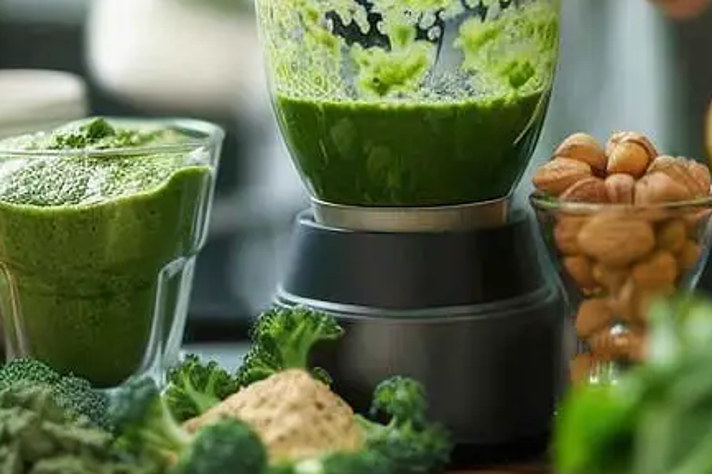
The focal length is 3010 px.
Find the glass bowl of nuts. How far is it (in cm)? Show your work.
Location: (622, 237)
Edges: (605, 379), (632, 132)
Apparent size = √((632 − 605)² + (379 − 132)²) = 248 px
True size ≈ 9.8 cm
Depth = focal length × true size / apparent size = 3010 × 9.8 / 248 = 118.9 cm
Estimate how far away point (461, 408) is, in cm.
120.5
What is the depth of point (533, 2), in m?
1.230
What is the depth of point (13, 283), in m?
1.269
